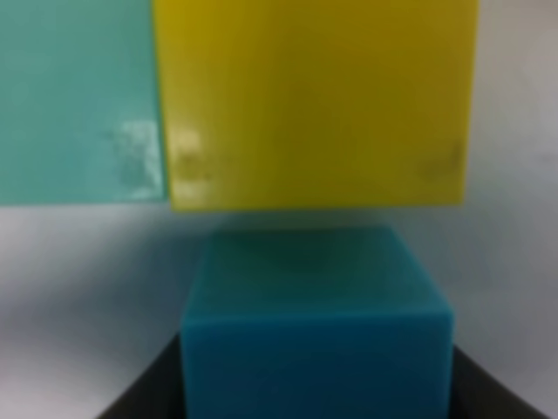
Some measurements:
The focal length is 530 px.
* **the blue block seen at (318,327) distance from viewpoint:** 3 inches.
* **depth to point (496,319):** 5 inches.
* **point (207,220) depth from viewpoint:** 5 inches.
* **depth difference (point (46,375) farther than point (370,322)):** 2 inches.
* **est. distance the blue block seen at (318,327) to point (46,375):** 3 inches.
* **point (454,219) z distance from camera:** 5 inches.
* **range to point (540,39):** 5 inches.
